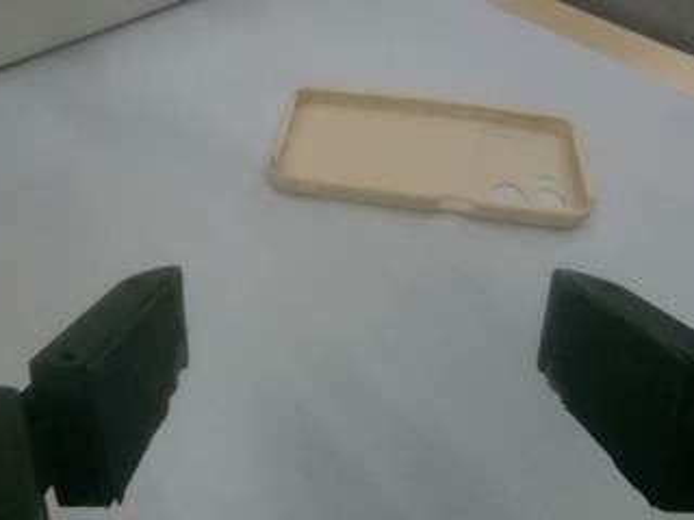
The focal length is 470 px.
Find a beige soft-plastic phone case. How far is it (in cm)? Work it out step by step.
Pixel: (417, 154)
Endpoints: (282, 136), (585, 175)
Size in the image = sqrt((585 - 282)**2 + (175 - 136)**2) = 305 px
True size ~ 16.5 cm
Depth = focal length * true size / size in the image = 470 * 16.5 / 305 = 25.4 cm
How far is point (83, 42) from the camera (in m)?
0.324
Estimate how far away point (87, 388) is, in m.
0.064
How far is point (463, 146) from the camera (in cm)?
26.7
